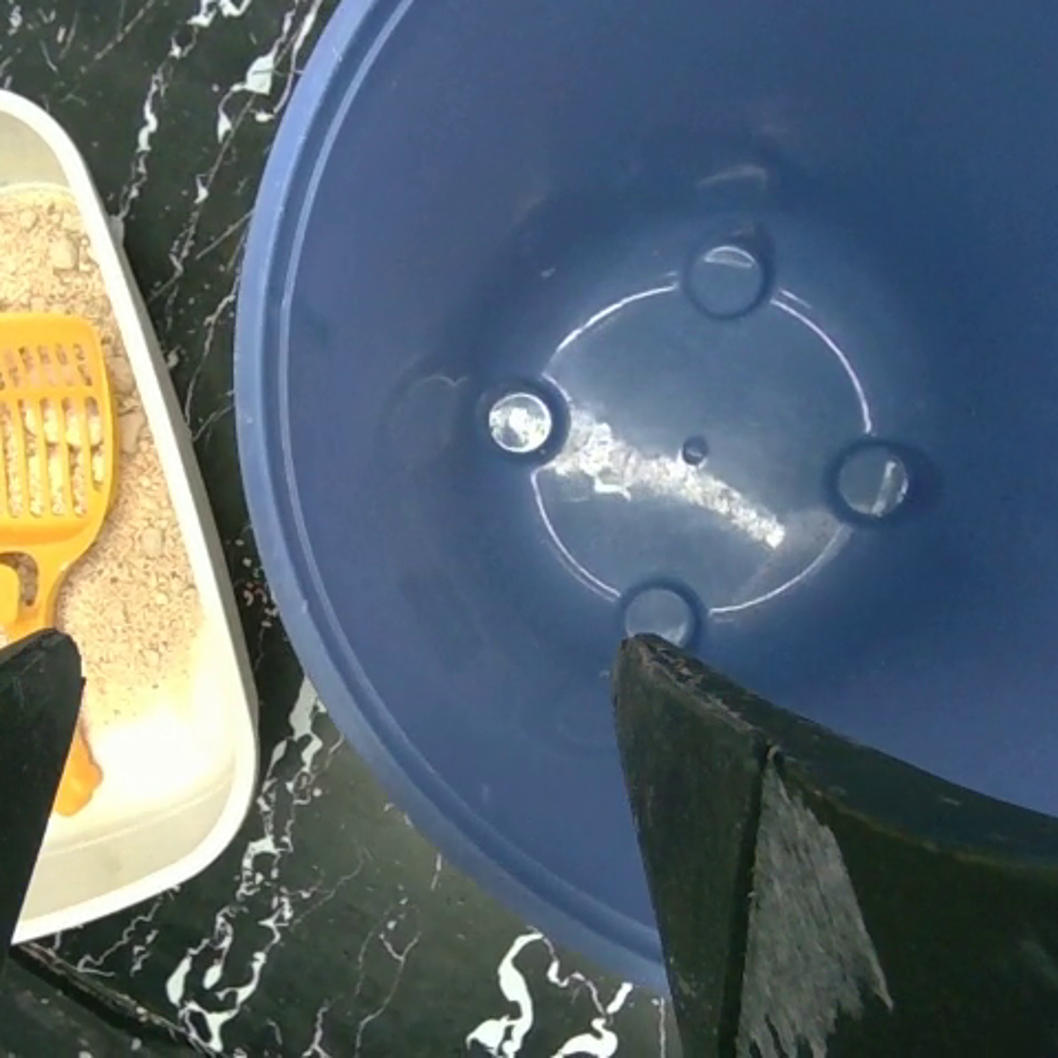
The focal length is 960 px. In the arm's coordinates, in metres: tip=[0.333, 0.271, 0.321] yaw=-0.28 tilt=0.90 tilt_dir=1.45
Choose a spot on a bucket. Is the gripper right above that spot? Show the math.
Bucket: at (781, 309)
Spot straight below the gripper: (402, 624)
Gap right in the image ≈ 0.129 m
Gap up in the image ≈ 0.120 m
Image right, in the arm's axes = (cos(yaw), sin(yaw)) = (cos(-0.28), sin(-0.28)) = (0.961, -0.276)
Image up, in the arm's axes = (-sin(yaw), cos(yaw)) = (0.276, 0.961)
Move = gap right × image right + gap up × image up = 0.129 × (0.961, -0.276) + 0.120 × (0.276, 0.961) = (0.157, 0.080) m
Target = tip + move = (0.333, 0.271) + (0.157, 0.080) = (0.490, 0.351) m
Length of the move = √(0.157² + 0.080²) = 0.176 m
Lined up (within 0.02 m)? 0.176 ≥ 0.02, so no
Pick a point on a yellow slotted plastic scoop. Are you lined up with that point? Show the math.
Yellow slotted plastic scoop: at (1, 397)
Spot straight below the gripper: (402, 624)
Gap right in the image ≈ -0.228 m
Gap up in the image ≈ 0.090 m
Image right, in the arm's axes = (cos(yaw), sin(yaw)) = (cos(-0.28), sin(-0.28)) = (0.961, -0.276)
Image up, in the arm's axes = (-sin(yaw), cos(yaw)) = (0.276, 0.961)
Move = gap right × image right + gap up × image up = -0.228 × (0.961, -0.276) + 0.090 × (0.276, 0.961) = (-0.194, 0.149) m
Target = tip + move = (0.333, 0.271) + (-0.194, 0.149) = (0.139, 0.420) m
Length of the move = √((-0.194)² + 0.149²) = 0.245 m
Lined up (within 0.02 m)? 0.245 ≥ 0.02, so no
